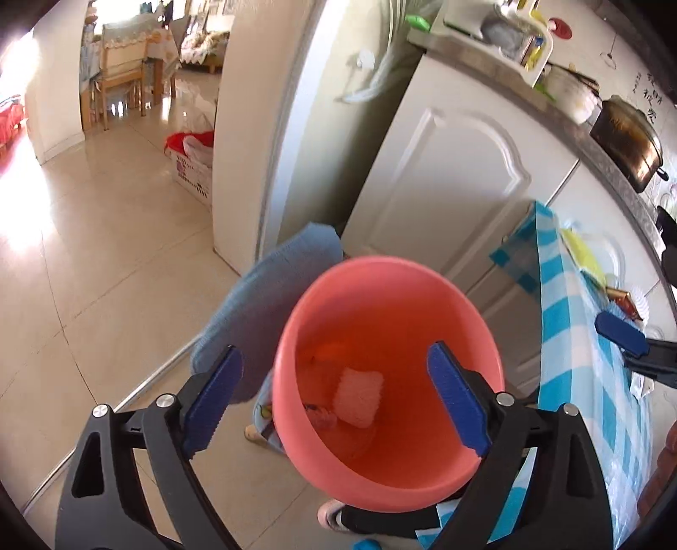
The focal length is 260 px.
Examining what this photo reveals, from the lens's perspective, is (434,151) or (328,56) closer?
(328,56)

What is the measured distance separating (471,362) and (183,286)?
30.61 inches

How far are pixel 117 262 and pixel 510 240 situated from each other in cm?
117.6

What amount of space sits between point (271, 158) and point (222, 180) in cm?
22.2

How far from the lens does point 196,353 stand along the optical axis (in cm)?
18.8

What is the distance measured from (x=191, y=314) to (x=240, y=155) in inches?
18.32

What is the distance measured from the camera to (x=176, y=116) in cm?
145.0

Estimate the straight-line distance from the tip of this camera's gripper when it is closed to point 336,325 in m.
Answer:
0.188

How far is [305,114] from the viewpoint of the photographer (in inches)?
14.87

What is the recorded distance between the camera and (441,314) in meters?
0.269

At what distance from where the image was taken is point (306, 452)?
0.121 m

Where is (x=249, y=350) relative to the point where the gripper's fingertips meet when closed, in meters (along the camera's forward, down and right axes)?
(0.088, 0.032, -0.077)

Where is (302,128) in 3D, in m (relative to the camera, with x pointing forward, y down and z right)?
(0.400, -0.259, -0.057)

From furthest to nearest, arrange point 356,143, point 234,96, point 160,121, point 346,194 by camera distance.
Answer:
point 160,121, point 346,194, point 356,143, point 234,96

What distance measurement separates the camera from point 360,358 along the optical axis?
1.203 feet

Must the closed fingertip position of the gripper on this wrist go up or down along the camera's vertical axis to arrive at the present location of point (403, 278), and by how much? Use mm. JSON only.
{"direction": "up", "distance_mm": 32}

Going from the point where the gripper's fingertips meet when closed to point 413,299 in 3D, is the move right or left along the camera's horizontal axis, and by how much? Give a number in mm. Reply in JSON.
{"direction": "right", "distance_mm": 88}

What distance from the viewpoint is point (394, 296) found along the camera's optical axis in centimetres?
28.2

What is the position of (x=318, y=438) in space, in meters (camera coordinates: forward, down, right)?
(0.129, 0.094, -0.009)

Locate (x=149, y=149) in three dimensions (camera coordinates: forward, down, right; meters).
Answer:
(1.125, -0.762, -1.110)

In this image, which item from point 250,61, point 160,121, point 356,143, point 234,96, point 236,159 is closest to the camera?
point 250,61

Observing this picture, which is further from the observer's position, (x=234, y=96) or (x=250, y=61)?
(x=234, y=96)

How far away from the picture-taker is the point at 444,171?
52.3 centimetres

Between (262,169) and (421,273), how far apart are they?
14.20 inches

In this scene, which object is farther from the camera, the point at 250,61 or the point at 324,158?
the point at 324,158

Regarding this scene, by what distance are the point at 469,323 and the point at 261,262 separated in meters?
0.223

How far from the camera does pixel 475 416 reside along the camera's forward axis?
0.218ft
